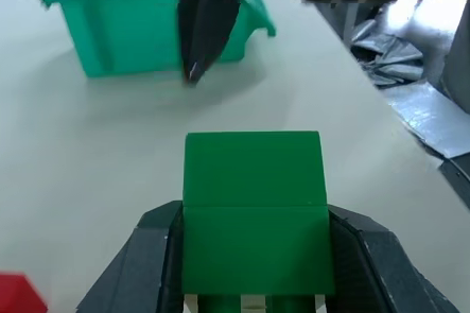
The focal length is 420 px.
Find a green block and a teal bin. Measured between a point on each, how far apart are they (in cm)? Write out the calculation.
Green block: at (254, 169), depth ≈ 9.5 cm
Teal bin: at (107, 28), depth ≈ 34.0 cm
Gap across the image ≈ 16.3 cm
Depth gap = 34.0 − 9.5 = 24.5 cm
Total distance = √(gap across the image² + depth gap²) = √(16.3² + 24.5²) = 29.4 cm
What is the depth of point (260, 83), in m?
0.34
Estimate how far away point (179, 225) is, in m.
0.09
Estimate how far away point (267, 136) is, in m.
0.10
